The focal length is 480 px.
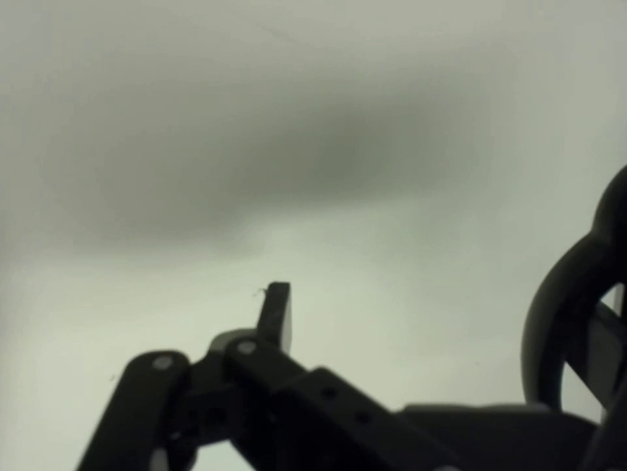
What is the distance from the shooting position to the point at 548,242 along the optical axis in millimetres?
238

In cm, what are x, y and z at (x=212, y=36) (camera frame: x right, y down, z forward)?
(-3.7, -7.3, 17.7)

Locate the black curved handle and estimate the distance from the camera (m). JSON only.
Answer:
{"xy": [550, 307], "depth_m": 0.154}

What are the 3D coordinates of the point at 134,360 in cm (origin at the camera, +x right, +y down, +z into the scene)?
(-4.0, 2.8, 11.0)

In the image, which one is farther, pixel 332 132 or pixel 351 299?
pixel 351 299

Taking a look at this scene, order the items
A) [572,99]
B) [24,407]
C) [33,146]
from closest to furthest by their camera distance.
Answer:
1. [33,146]
2. [24,407]
3. [572,99]

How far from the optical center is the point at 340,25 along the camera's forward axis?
0.188 meters

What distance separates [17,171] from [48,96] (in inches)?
1.12

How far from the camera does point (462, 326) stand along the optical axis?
0.236 m

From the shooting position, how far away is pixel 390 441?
77 mm

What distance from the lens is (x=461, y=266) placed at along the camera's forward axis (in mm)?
228

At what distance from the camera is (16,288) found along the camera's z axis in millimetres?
180

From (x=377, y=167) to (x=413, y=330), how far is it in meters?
0.081

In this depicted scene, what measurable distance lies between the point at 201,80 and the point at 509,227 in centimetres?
15.5

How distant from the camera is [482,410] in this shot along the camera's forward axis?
9.5 cm

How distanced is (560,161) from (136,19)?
0.194 metres

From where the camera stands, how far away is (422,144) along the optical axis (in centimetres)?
20.8

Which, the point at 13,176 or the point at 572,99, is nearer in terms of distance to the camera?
the point at 13,176
